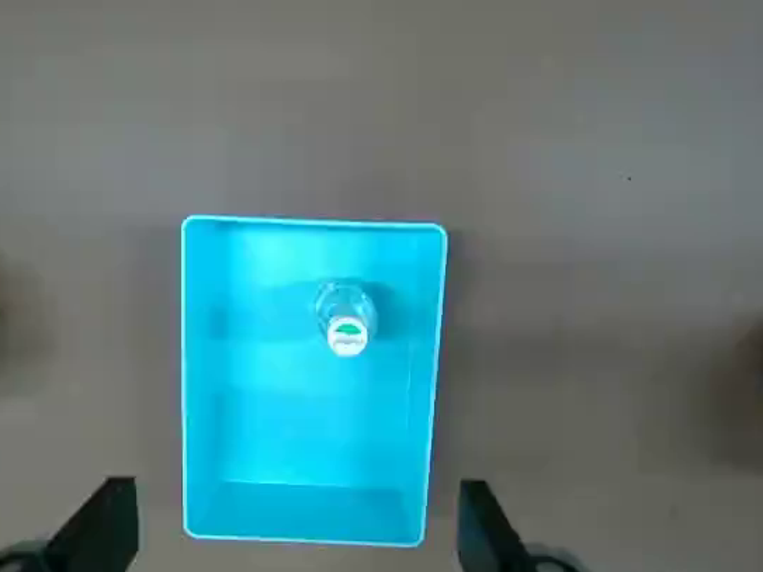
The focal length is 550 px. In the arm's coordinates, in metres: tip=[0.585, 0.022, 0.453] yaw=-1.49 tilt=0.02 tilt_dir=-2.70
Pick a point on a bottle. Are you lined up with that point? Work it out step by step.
Bottle: at (344, 319)
Going straight down, the gripper lands at: (324, 318)
Error right in the image ≈ 0.017 m
Error up in the image ≈ 0.005 m
Image right, in the arm's axes = (cos(yaw), sin(yaw)) = (cos(-1.49), sin(-1.49)) = (0.081, -0.997)
Image up, in the arm's axes = (-sin(yaw), cos(yaw)) = (0.997, 0.081)
Move = error right * image right + error up * image up = 0.017 * (0.081, -0.997) + 0.005 * (0.997, 0.081) = (0.006, -0.017) m
Target = tip + move = (0.585, 0.022) + (0.006, -0.017) = (0.591, 0.005) m
Distance to move = sqrt(0.006^2 + (-0.017)^2) = 0.018 m
Lined up (within 0.02 m)? 0.018 < 0.02, so yes
